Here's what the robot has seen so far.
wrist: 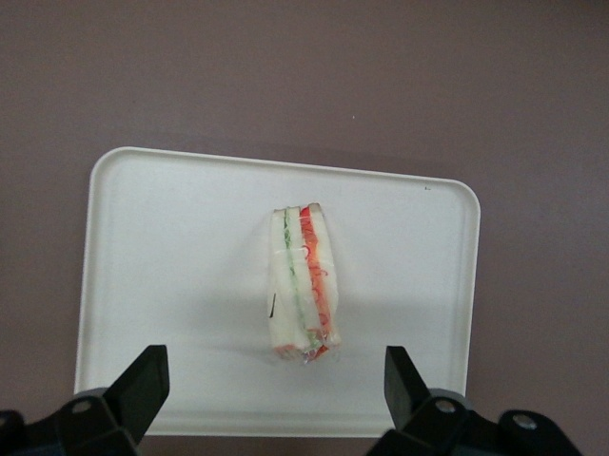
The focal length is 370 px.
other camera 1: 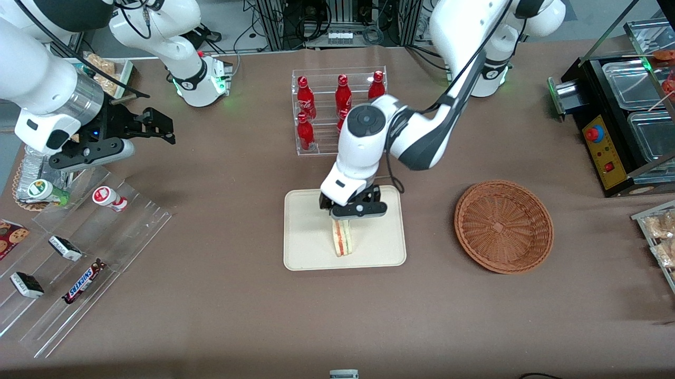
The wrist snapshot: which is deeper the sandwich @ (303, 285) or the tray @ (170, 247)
tray
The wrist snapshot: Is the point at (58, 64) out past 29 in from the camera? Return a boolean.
false
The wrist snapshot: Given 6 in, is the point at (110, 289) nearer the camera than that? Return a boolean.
false
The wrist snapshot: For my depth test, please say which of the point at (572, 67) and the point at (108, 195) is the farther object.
point at (572, 67)
